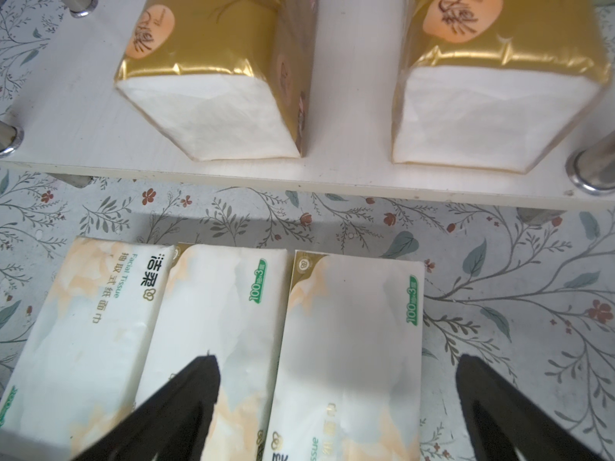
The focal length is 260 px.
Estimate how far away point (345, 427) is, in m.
0.140
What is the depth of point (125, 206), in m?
0.276
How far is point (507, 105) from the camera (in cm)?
11.8
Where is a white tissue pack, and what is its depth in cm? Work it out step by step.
Location: (346, 394)
Endpoints: (280, 356), (421, 359)
Apparent size = √((421 − 280)² + (359 − 356)²) = 141 px
Actual size ≈ 8.4 cm
Distance from the camera = focal length × actual size / apparent size = 260 × 8.4 / 141 = 15.5 cm
